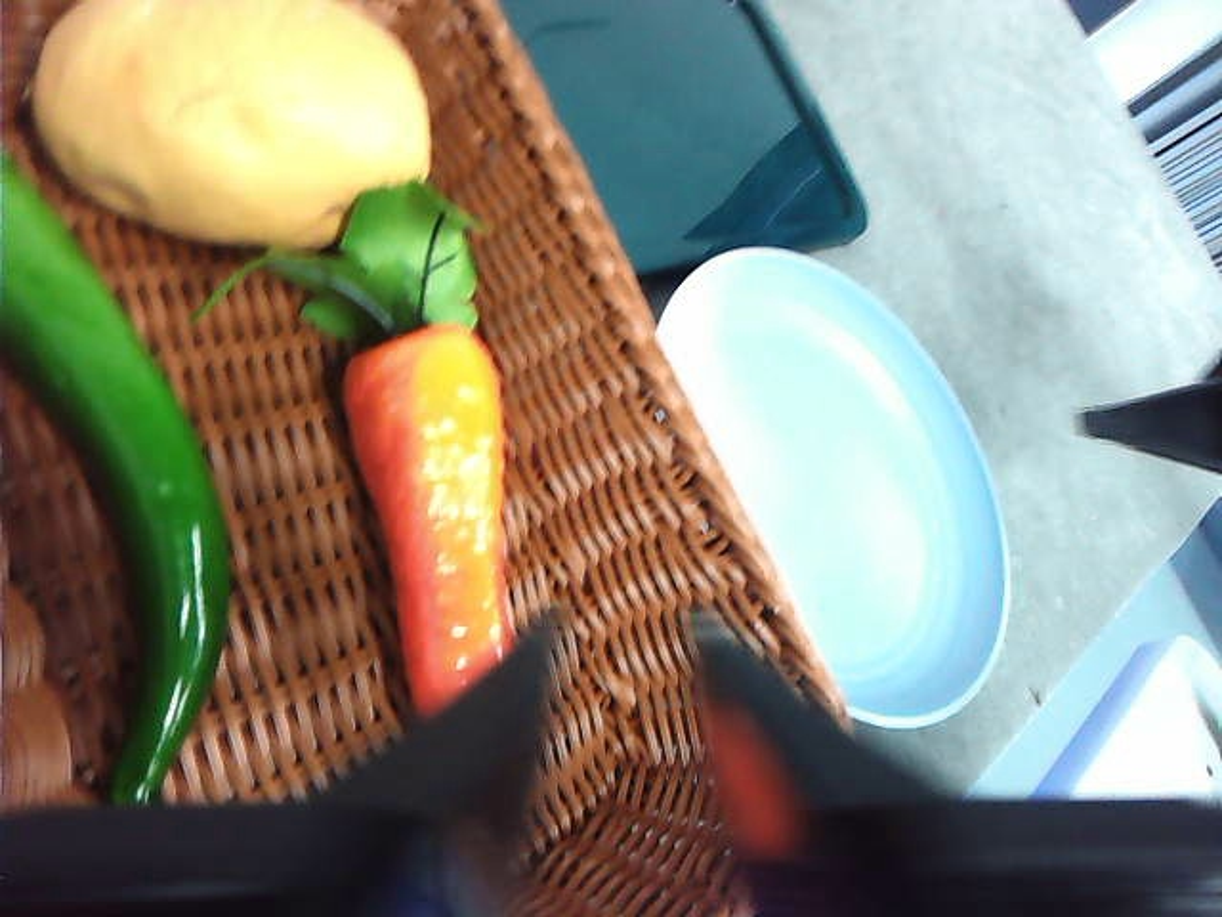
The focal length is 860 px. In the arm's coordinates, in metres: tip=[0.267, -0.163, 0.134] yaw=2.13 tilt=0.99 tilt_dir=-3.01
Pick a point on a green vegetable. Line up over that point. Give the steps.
Green vegetable: pixel (69, 342)
Spot straight below the gripper: (376, 760)
Gap right in the picture ≈ -0.089 m
Gap up in the picture ≈ 0.071 m
Picture right, in the arm's axes = (cos(yaw), sin(yaw)) = (cos(2.13), sin(2.13)) = (-0.531, 0.848)
Picture up, in the arm's axes = (-sin(yaw), cos(yaw)) = (-0.848, -0.531)
Move = gap right * picture right + gap up * picture up = -0.089 * (-0.531, 0.848) + 0.071 * (-0.848, -0.531) = (-0.013, -0.113) m
Goal = tip + move = (0.267, -0.163) + (-0.013, -0.113) = (0.254, -0.276) m
Distance to move = sqrt((-0.013)^2 + (-0.113)^2) = 0.114 m
Lined up before the move (within 0.02 m)? 0.114 >= 0.02, so no
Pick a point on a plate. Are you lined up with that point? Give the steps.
Plate: pixel (842, 438)
Spot straight below the gripper: (376, 760)
Gap right in the picture ≈ 0.190 m
Gap up in the picture ≈ 0.155 m
Picture right, in the arm's axes = (cos(yaw), sin(yaw)) = (cos(2.13), sin(2.13)) = (-0.531, 0.848)
Picture up, in the arm's axes = (-sin(yaw), cos(yaw)) = (-0.848, -0.531)
Move = gap right * picture right + gap up * picture up = 0.190 * (-0.531, 0.848) + 0.155 * (-0.848, -0.531) = (-0.232, 0.079) m
Goal = tip + move = (0.267, -0.163) + (-0.232, 0.079) = (0.035, -0.084) m
Distance to move = sqrt((-0.232)^2 + 0.079^2) = 0.245 m
Lined up (within 0.02 m)? 0.245 >= 0.02, so no
